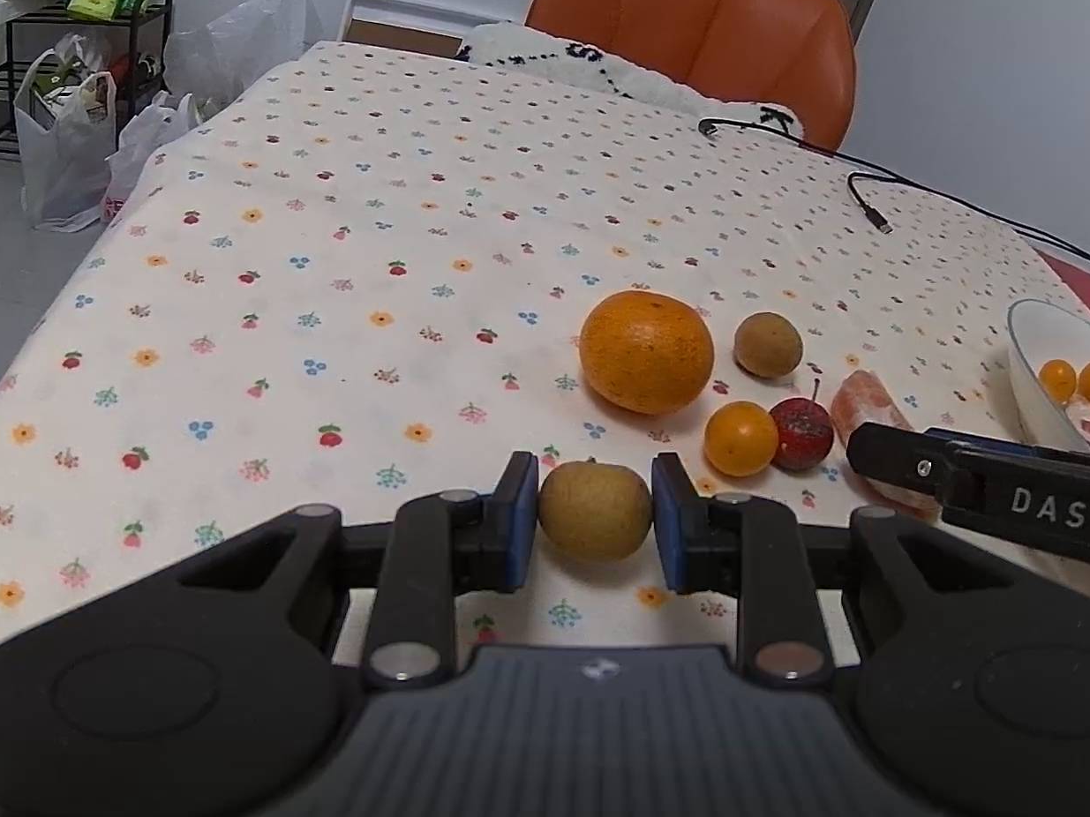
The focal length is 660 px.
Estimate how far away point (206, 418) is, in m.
0.16
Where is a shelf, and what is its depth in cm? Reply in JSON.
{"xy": [134, 19], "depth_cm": 116.2}
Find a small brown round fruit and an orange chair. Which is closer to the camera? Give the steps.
Small brown round fruit: at (594, 523), depth ≈ 13.6 cm
Orange chair: at (694, 16), depth ≈ 90.2 cm
Compare the depths: 13.6 < 90.2
Answer: small brown round fruit
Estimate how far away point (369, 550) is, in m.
0.10
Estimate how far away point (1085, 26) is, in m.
0.95
